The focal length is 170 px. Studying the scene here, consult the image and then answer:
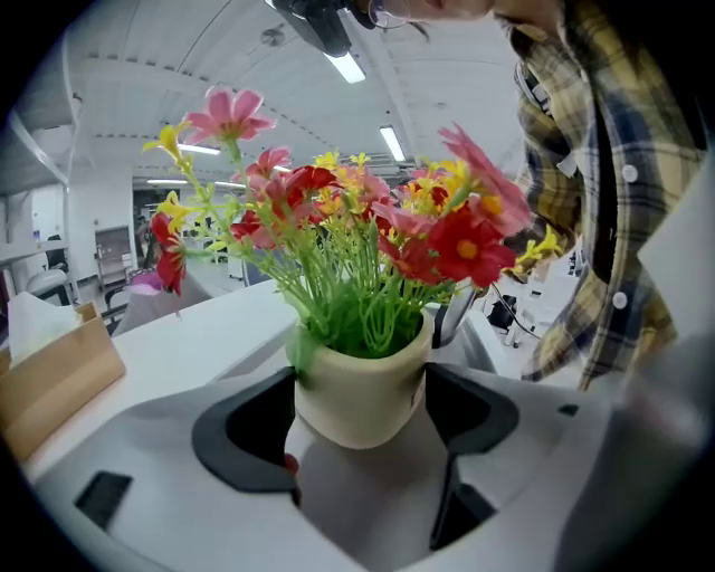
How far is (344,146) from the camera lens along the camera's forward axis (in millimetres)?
3139

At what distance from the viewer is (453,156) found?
295.8cm

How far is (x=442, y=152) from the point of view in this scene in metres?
2.883

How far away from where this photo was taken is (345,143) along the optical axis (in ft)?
9.832

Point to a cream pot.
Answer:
(361, 384)

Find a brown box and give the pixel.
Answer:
[56,375]

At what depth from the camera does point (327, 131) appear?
8.278 feet
